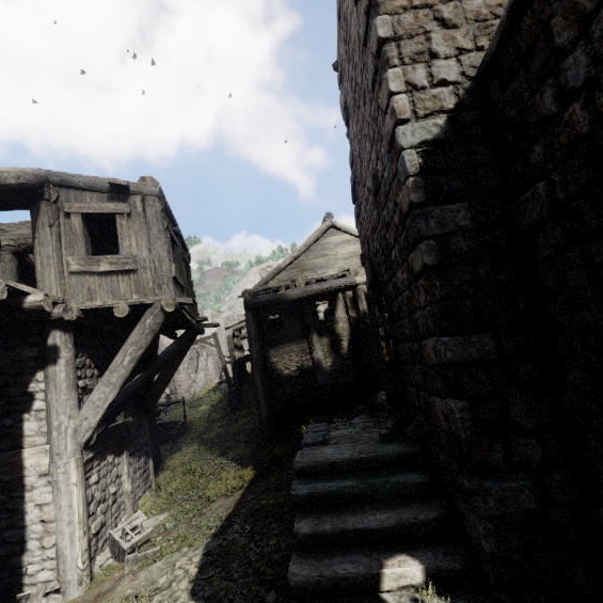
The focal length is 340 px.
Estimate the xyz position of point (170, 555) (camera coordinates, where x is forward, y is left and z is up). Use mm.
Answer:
(6378, 2541, -4922)

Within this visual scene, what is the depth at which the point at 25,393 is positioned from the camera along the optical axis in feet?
21.1

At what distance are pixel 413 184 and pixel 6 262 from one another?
1044cm

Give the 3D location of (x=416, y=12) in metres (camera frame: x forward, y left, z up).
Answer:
(5.00, -1.62, 4.07)

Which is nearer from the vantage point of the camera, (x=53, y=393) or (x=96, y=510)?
(x=53, y=393)

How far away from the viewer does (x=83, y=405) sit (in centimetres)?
674

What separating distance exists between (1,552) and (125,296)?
503 centimetres

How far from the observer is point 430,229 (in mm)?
4439

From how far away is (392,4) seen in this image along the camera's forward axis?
16.6 feet

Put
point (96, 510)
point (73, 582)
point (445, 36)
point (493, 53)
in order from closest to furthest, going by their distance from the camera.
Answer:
point (493, 53) → point (445, 36) → point (73, 582) → point (96, 510)

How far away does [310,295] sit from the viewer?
1381 centimetres

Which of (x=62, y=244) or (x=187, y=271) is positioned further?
(x=187, y=271)

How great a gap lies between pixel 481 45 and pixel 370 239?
422 cm

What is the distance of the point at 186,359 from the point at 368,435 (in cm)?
2589

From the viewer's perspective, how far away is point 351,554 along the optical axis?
4.64 m

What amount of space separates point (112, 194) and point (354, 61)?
5.90m

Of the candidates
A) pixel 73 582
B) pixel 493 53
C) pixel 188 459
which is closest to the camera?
pixel 493 53

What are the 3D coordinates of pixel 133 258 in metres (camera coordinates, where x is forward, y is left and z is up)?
(7.38, 3.65, 0.91)

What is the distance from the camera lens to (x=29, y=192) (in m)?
7.08

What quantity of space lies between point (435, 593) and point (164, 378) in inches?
376

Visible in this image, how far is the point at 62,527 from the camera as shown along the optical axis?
5.97 m

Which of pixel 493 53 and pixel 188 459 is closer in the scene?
pixel 493 53

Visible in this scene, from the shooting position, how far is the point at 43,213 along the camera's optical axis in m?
7.05
